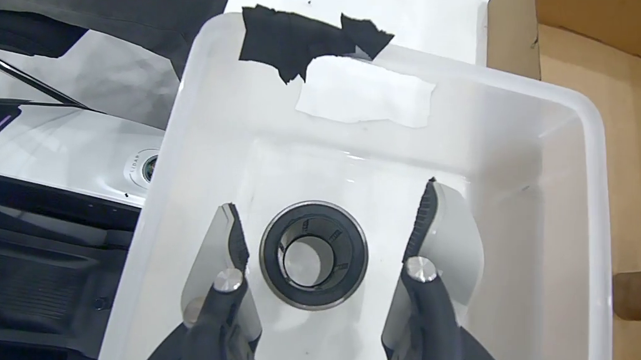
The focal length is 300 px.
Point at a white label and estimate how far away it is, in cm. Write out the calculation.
Pixel: (365, 93)
Edges: (305, 82), (429, 107)
Span in pixels = √((429 - 305)² + (107 - 82)²) = 126 px
True span ≈ 7.1 cm
Depth = focal length · true span / span in pixels = 300 · 7.1 / 126 = 16.9 cm
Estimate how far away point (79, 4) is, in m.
0.349
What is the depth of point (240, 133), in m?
0.220
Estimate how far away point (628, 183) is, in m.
0.249
